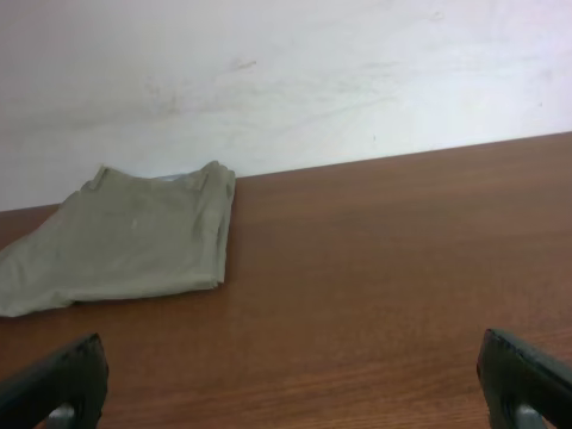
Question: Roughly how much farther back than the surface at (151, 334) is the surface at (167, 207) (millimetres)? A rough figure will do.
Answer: 155 millimeters.

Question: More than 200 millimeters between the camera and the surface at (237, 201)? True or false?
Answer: True.

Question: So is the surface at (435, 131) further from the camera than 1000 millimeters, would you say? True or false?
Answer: False.

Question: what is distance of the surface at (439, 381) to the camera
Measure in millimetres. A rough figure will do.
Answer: 267 millimeters.

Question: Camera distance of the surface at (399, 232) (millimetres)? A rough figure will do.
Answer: 434 millimeters.

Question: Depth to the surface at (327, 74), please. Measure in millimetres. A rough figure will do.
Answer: 557 millimeters.

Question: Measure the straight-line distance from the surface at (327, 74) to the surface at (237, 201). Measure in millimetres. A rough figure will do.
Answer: 224 millimeters.

